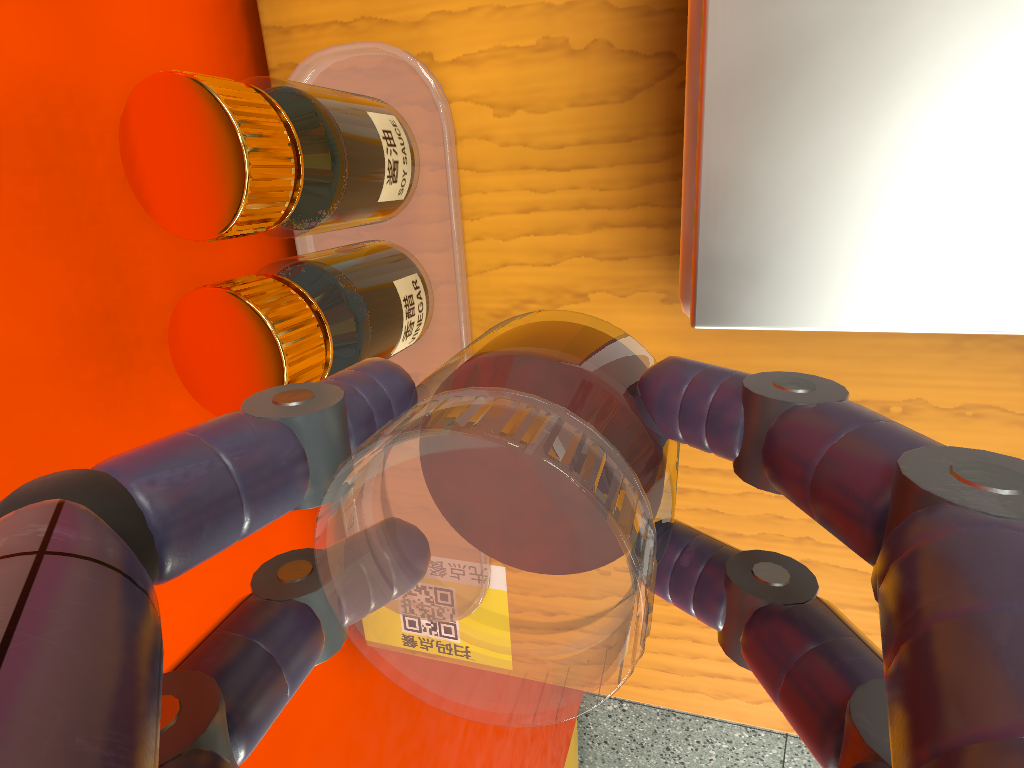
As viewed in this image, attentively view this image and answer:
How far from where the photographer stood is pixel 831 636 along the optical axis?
0.372 ft

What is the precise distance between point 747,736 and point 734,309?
1.386 m

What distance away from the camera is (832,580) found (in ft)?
0.998

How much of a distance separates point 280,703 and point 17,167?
0.208 m

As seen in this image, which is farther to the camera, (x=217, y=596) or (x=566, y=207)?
(x=217, y=596)

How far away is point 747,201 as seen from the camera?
181 millimetres

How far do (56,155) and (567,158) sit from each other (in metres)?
0.202

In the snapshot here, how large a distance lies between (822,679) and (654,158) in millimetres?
220

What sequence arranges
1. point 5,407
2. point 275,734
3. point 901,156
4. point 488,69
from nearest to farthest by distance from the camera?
1. point 901,156
2. point 5,407
3. point 488,69
4. point 275,734

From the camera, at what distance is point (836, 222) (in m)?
0.175

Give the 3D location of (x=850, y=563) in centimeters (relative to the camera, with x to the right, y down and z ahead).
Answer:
(16.9, 9.0, 29.8)

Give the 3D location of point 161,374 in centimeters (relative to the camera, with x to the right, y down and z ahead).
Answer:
(-15.6, -0.4, 26.7)

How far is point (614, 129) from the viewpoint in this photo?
10.49 inches

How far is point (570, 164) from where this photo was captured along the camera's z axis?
0.277 meters

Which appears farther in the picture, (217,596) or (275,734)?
(275,734)

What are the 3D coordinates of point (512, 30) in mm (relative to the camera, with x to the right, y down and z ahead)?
(0, -157, 266)

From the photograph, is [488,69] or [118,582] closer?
[118,582]

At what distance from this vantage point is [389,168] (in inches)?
10.38

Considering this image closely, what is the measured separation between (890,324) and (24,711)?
20.7 cm

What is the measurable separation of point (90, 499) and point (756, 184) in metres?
0.179

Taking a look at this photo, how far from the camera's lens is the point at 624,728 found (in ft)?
4.462

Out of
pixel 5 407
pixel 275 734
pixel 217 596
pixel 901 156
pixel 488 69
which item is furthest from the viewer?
pixel 275 734

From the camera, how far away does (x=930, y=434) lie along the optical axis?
26.8 cm
